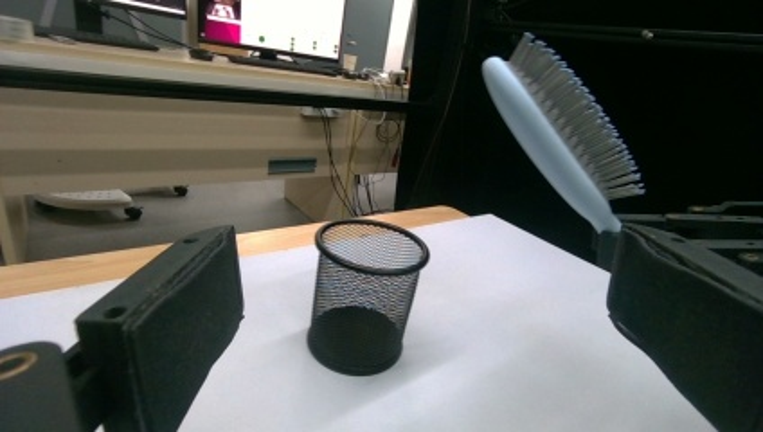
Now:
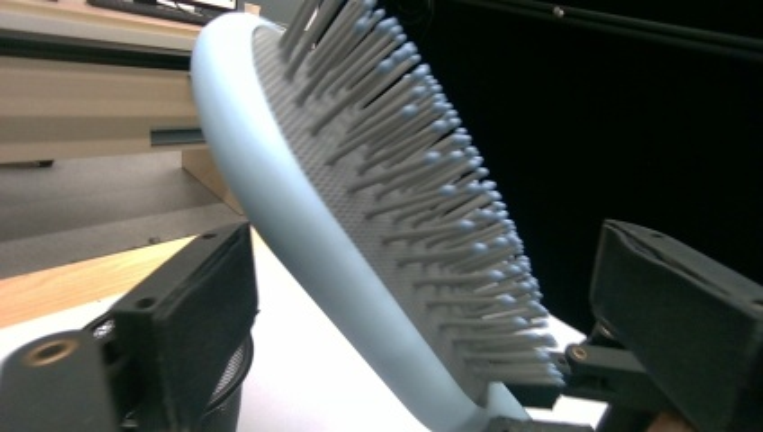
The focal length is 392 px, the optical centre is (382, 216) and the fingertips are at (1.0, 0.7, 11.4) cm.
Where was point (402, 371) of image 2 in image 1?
[570, 177]
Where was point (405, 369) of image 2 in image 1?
[572, 176]
